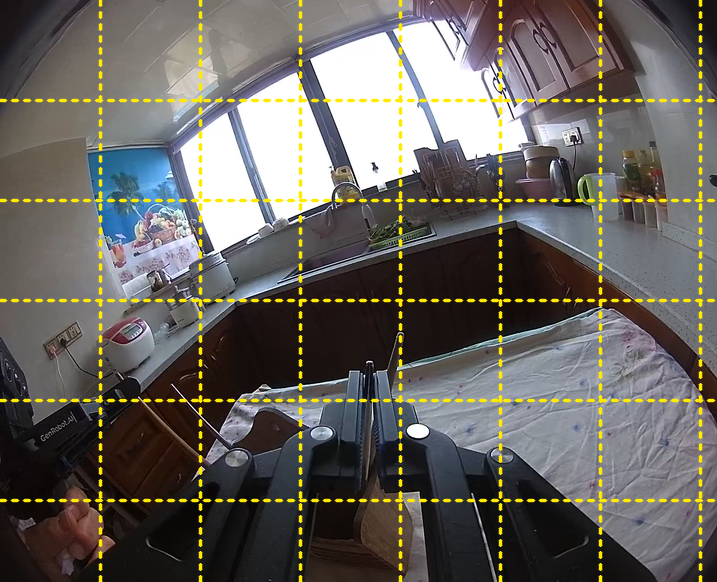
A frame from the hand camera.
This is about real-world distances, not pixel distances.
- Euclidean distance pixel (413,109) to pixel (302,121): 0.78 meters
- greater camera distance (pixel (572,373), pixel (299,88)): pixel (299,88)
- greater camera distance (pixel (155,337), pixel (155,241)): pixel (155,241)
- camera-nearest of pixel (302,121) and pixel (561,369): pixel (561,369)
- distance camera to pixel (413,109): 1.45 meters
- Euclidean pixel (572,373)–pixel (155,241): 2.29 meters
